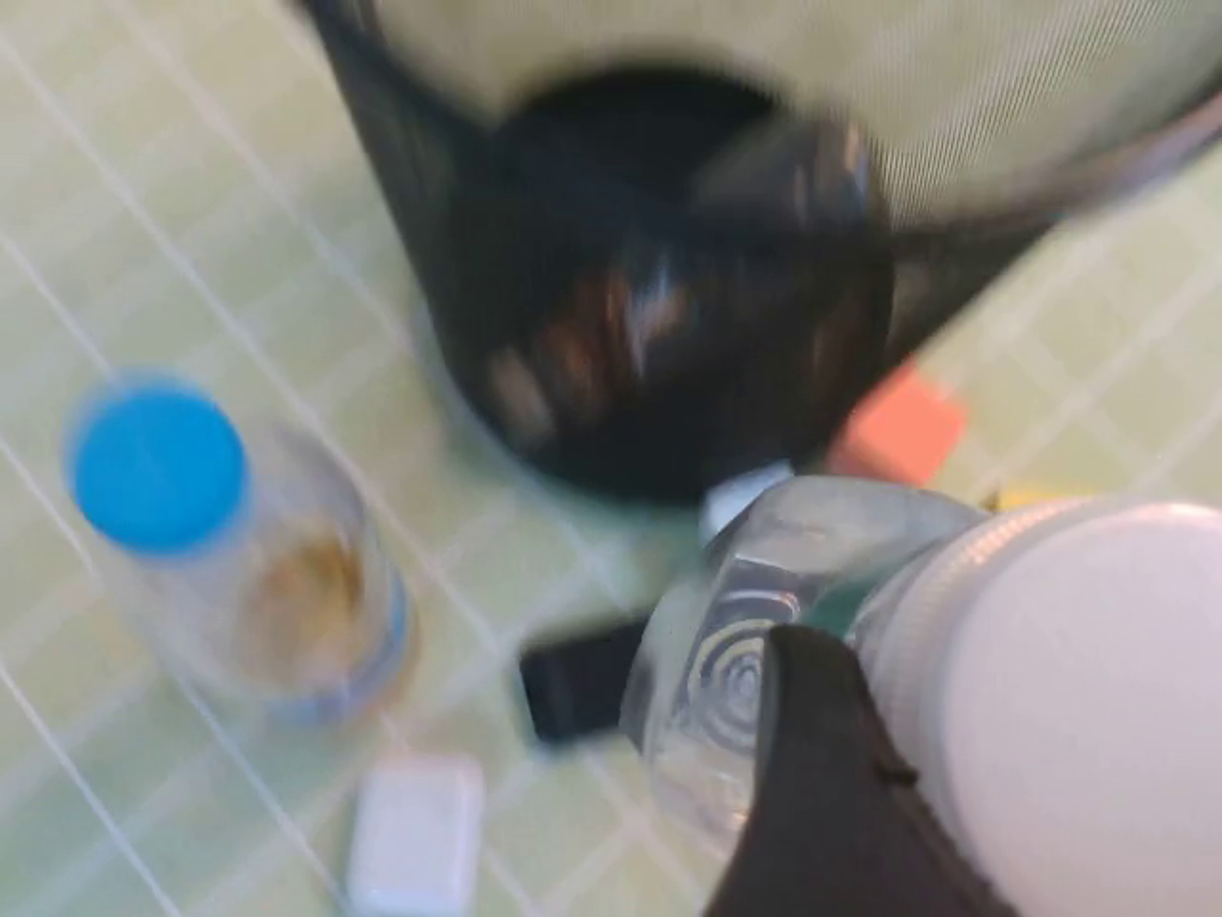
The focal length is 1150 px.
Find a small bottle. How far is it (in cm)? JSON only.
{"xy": [252, 572], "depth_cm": 24.8}
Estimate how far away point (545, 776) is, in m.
0.415
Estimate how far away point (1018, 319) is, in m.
0.458
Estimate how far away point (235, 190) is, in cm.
46.8
